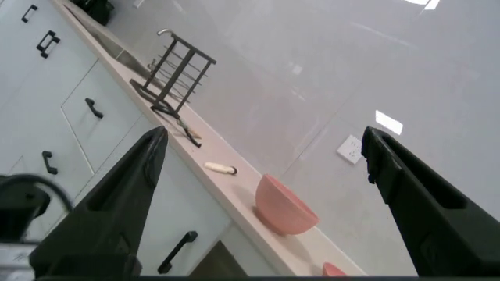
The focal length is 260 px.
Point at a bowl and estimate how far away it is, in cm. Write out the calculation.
Location: (283, 213)
Opposite edges: (257, 188), (303, 231)
Apparent size = √((303 - 257)² + (231 - 188)²) = 63 px
Real size ≈ 11.9 cm
Distance from the camera = focal length · real size / apparent size = 260 · 11.9 / 63 = 49.1 cm
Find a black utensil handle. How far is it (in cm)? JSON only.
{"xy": [89, 101], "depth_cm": 79.6}
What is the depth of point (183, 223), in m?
0.499
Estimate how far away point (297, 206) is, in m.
0.446
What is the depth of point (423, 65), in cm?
88.3
